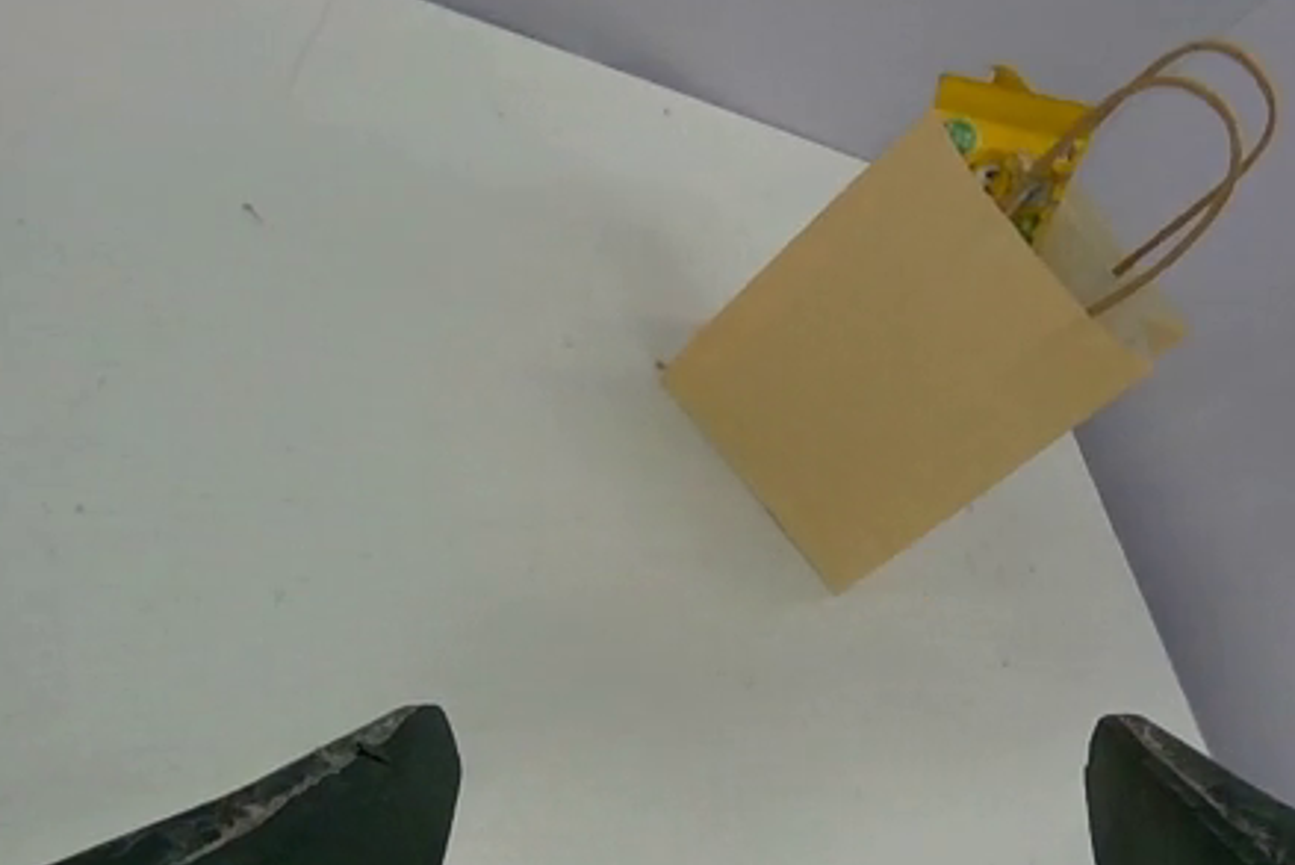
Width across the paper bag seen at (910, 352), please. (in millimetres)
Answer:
~143 millimetres
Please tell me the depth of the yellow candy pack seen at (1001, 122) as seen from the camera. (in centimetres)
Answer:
~47.7 centimetres
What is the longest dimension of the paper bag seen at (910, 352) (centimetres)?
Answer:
~21.0 centimetres
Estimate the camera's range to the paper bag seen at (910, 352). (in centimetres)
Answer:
~52.6 centimetres
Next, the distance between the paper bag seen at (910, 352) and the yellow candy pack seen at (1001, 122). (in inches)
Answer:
~4.1 inches
